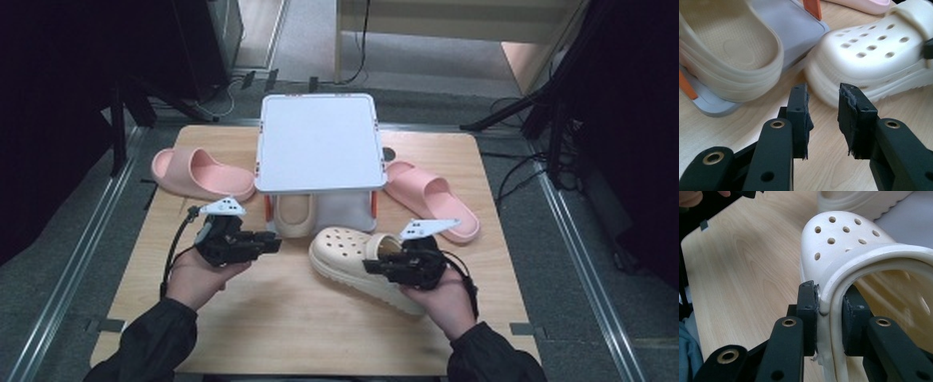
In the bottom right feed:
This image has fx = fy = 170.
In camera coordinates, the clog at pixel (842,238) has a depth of 14.8 cm.
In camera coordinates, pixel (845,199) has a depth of 21.0 cm.
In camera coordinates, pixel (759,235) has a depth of 34.6 cm.
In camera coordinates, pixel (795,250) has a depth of 28.7 cm.
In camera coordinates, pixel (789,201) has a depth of 37.6 cm.
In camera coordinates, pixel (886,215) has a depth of 24.5 cm.
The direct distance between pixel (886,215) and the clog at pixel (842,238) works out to 14.3 cm.
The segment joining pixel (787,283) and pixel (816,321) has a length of 17.6 cm.
